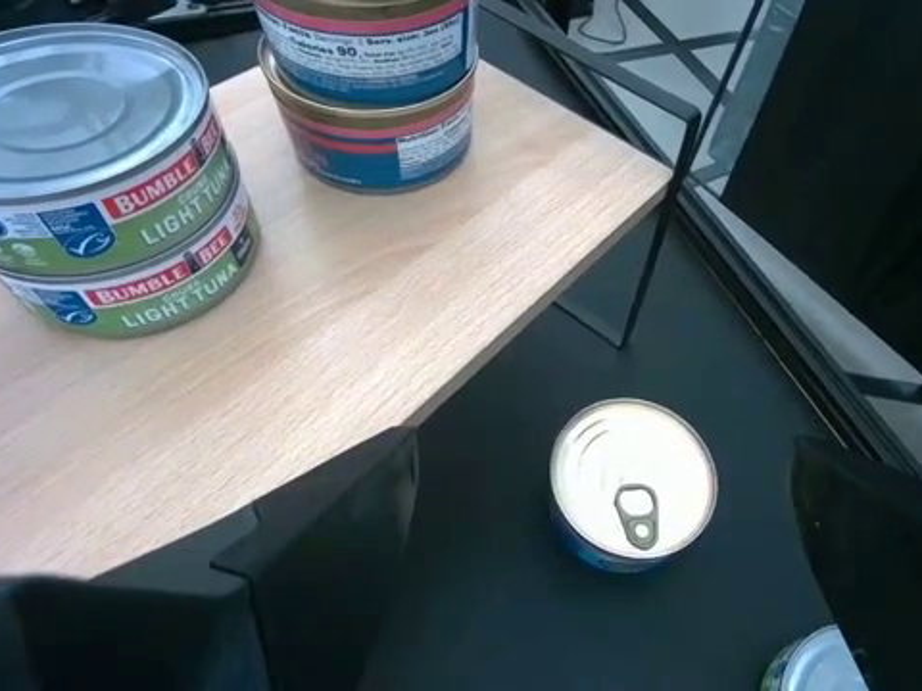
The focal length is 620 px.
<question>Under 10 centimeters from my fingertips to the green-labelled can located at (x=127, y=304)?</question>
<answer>No.</answer>
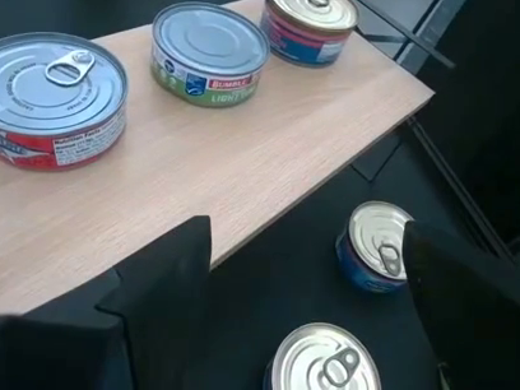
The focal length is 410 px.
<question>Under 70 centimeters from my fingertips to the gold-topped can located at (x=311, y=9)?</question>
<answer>Yes.</answer>
